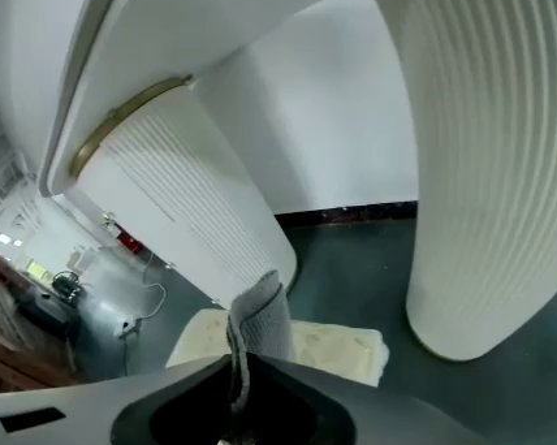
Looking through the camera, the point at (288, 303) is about 67.0 cm away.
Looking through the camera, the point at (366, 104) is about 53.1 cm away.
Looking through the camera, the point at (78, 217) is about 214.7 cm away.
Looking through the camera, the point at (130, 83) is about 24.8 cm away.
